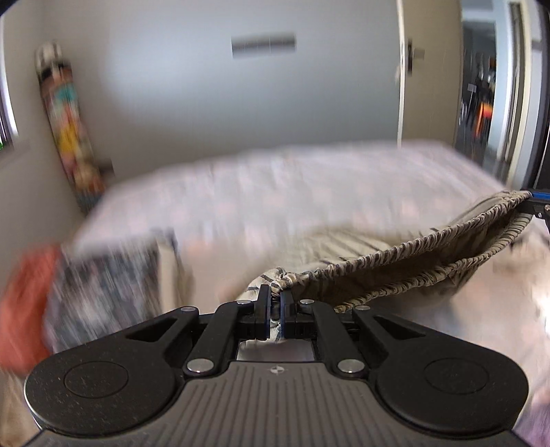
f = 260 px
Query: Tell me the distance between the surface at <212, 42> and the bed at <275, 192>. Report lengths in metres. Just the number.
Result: 1.293
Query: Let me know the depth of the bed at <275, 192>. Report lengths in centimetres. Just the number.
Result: 82.1
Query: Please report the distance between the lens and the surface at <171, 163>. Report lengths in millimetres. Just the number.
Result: 1770
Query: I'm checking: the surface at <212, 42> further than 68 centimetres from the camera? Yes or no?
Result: Yes
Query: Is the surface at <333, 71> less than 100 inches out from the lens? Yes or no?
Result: Yes
